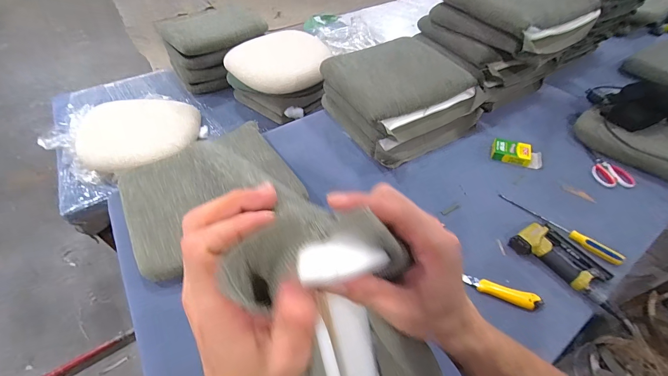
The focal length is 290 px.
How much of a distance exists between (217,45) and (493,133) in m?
1.24

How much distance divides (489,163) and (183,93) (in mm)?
1439

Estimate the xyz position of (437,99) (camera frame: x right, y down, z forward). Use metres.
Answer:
(0.355, -0.303, 1.005)

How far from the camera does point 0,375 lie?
1.20 meters

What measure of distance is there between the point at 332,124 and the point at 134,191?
0.66m

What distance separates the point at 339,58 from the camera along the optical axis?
107.6cm

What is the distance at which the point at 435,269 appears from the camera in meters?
0.19

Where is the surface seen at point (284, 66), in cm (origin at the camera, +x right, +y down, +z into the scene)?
(-19.7, -48.2, 116.2)

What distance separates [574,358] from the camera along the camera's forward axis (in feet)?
3.06

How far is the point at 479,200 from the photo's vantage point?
883 mm

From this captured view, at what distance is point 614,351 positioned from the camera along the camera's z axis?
956mm

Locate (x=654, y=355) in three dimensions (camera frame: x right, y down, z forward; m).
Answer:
(1.009, 0.527, 0.922)

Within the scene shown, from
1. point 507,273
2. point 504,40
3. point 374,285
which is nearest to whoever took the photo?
point 374,285

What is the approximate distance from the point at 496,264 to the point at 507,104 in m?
0.73

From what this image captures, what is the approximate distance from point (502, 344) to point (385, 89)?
846 mm

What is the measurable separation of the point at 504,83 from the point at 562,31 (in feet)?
0.92

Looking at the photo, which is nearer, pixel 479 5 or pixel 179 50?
pixel 479 5

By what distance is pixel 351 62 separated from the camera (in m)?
1.05

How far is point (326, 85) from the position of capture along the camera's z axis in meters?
1.11

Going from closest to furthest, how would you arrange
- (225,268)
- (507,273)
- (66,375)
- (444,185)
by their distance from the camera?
(225,268)
(507,273)
(444,185)
(66,375)

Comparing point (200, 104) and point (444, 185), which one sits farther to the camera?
point (200, 104)

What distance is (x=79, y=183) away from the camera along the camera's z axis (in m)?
1.08

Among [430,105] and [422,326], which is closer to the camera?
[422,326]
